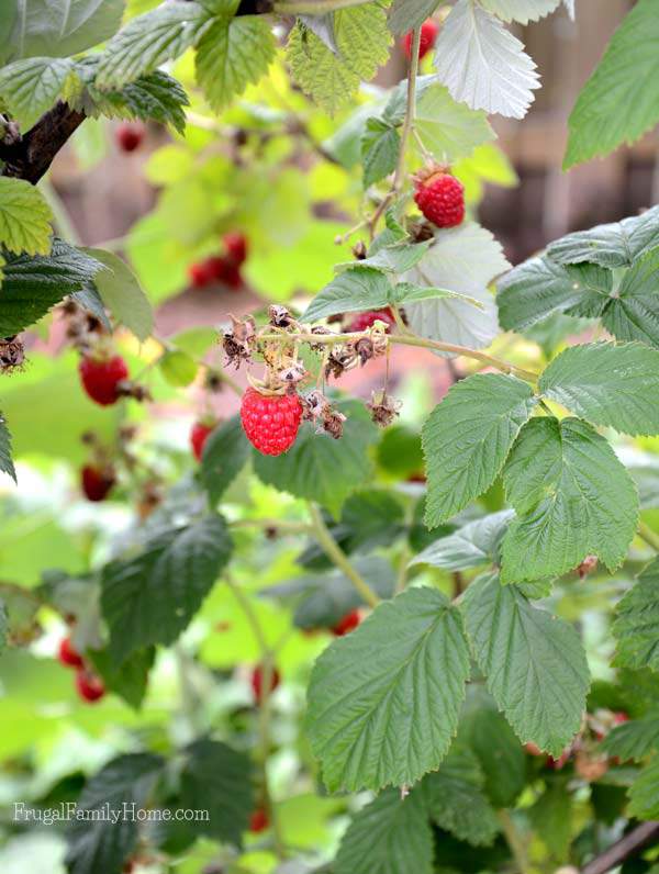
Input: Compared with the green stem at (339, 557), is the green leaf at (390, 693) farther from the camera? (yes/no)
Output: No.
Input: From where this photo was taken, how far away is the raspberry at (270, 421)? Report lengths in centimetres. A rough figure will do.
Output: About 44 centimetres.
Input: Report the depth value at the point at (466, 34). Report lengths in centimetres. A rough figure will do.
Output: About 46 centimetres.
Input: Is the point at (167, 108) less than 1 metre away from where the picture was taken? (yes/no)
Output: Yes.
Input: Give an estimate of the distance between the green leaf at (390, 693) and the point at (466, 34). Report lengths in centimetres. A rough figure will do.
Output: About 20 centimetres.
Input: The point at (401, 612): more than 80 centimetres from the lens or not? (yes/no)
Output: No.
